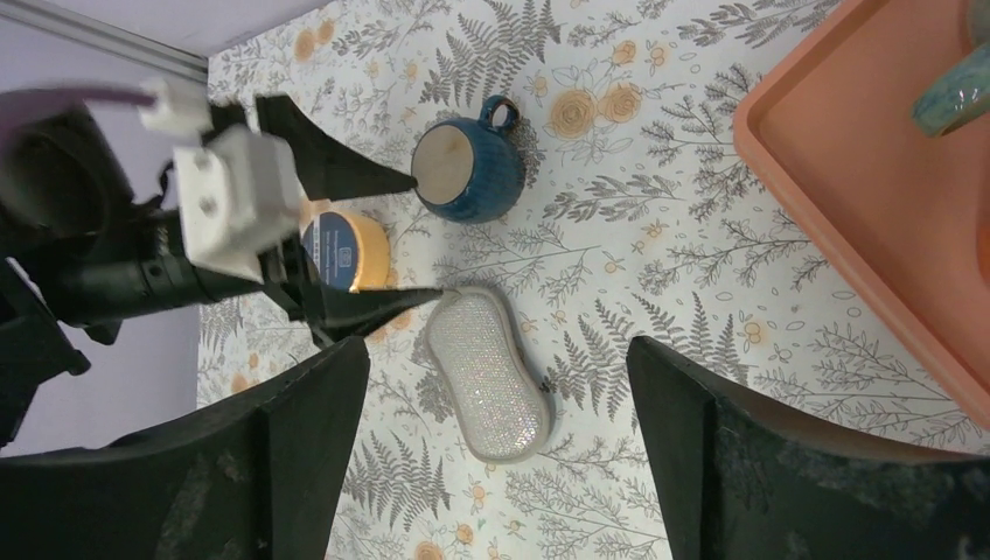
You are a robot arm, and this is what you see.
Is the salmon-pink plastic tray @ (841, 210) found to the left or right of the yellow-rimmed round disc @ (343, 250) in this wrist-cam image?
Right
Imagine the robot picked up the salmon-pink plastic tray @ (841, 210) and placed it at the yellow-rimmed round disc @ (343, 250). Would it have moved the object closer to the camera or farther from the camera?
Farther
